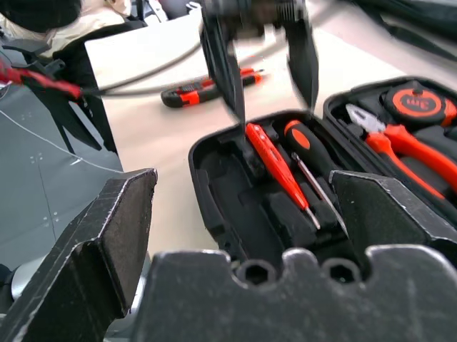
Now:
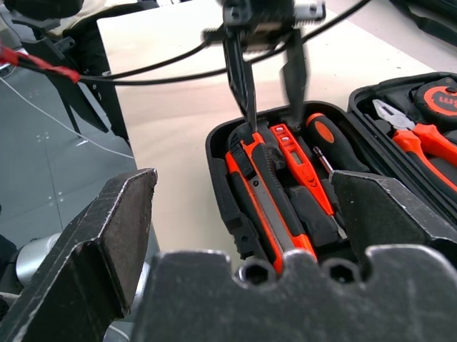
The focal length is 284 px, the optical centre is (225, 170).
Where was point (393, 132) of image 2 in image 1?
[365, 135]
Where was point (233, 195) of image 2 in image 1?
[216, 204]
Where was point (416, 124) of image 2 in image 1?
[387, 125]
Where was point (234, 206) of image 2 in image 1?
[217, 214]
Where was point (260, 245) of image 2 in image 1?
[243, 250]
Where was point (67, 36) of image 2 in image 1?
[57, 59]
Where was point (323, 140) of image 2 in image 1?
[300, 146]
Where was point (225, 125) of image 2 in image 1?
[206, 139]
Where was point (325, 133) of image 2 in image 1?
[302, 140]
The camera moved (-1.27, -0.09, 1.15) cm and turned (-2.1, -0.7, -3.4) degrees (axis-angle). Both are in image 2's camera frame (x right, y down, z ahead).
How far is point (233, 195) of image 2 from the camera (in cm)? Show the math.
Same point in image 1: (216, 204)
Lens distortion: small
With the camera's turn undone = (216, 204) rotated by (2.1, 0.7, 3.4) degrees = (218, 193)
Disparity in x = 218 - 233 = -15 px
Pixels from centre = 218 - 225 = -7 px
Depth = (focal length × move right - pixels from centre × move ahead) / disparity = (284 × (-1.27) - (-7) × 1.15) / (-15) = (-360.68 - (-8.05)) / (-15) = -352.63 / (-15) = 23.5 cm
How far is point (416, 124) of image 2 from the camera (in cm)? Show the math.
Same point in image 1: (387, 125)
Lens distortion: small
With the camera's turn undone = (387, 125) rotated by (2.1, 0.7, 3.4) degrees = (395, 124)
Disparity in x = 395 - 416 = -21 px
Pixels from centre = 395 - 225 = 170 px
Depth = (focal length × move right - pixels from centre × move ahead) / disparity = (284 × (-1.27) - 170 × 1.15) / (-21) = (-360.68 - 195.5) / (-21) = -556.18 / (-21) = 26.5 cm
